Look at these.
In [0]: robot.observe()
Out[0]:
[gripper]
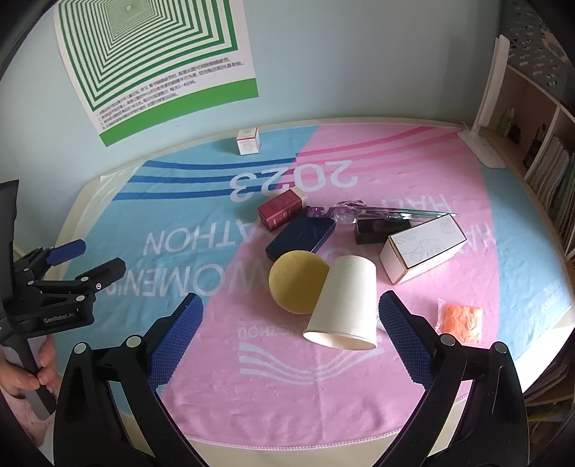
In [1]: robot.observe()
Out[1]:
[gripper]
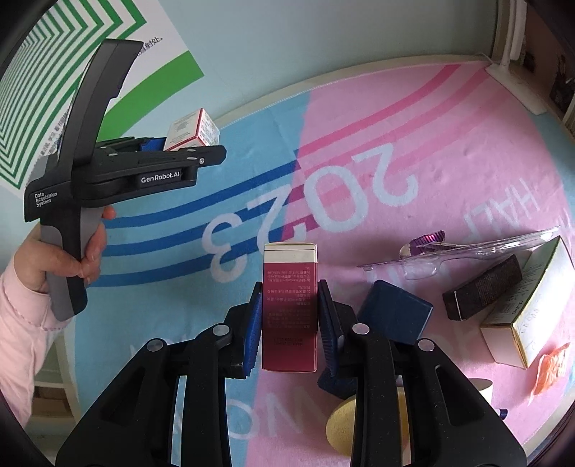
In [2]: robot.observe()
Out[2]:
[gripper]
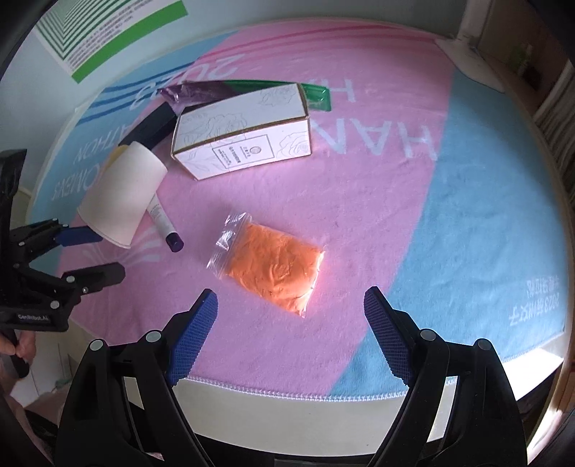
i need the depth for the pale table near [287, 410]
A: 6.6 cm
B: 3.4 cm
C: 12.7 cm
C
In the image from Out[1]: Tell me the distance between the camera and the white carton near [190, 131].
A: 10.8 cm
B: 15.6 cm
B
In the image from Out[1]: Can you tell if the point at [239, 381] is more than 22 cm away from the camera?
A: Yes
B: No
B
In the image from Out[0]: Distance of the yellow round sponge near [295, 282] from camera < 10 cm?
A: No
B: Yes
A
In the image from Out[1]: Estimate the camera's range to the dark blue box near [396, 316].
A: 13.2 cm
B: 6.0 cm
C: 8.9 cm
A
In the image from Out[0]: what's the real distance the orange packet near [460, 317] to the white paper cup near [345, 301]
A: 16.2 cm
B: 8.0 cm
A
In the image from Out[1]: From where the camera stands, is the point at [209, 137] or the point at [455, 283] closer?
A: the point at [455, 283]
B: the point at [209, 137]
A
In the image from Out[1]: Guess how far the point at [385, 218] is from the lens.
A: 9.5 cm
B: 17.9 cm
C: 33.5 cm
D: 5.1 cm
B
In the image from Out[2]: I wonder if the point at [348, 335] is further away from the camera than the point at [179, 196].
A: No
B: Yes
A
